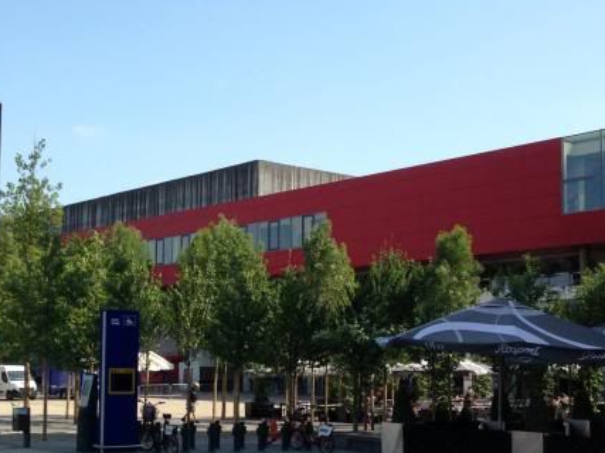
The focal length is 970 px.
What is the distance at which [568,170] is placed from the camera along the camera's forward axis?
49057 mm

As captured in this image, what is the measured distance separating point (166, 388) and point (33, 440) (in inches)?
1840

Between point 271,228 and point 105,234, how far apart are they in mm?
12628

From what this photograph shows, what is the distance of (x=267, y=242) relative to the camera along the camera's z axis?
66985mm

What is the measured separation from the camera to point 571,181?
48.9m

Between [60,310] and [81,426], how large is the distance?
7.30 m

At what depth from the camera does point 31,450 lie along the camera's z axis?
76.9 ft

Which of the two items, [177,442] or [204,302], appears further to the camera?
[204,302]

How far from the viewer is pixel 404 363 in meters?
34.3

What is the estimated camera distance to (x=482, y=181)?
52438 millimetres

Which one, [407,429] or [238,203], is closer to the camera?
[407,429]

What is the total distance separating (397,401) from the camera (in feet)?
58.3

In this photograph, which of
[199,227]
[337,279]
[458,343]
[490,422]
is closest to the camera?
[458,343]

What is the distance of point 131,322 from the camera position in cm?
2300

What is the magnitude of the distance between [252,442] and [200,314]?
15.4 metres

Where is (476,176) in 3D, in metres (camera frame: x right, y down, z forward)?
(9.11, -2.61, 52.71)

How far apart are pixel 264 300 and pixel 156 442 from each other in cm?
1274

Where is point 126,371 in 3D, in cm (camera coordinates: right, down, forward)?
(-413, 342, 2256)

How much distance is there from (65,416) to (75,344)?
1103cm

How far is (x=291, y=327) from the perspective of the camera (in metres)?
33.5

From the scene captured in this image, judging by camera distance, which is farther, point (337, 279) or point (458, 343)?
point (337, 279)

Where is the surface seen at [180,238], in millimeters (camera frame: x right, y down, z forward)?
(-9662, 957, 76731)

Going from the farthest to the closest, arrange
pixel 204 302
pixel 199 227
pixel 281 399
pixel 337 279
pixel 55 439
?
1. pixel 199 227
2. pixel 281 399
3. pixel 204 302
4. pixel 337 279
5. pixel 55 439
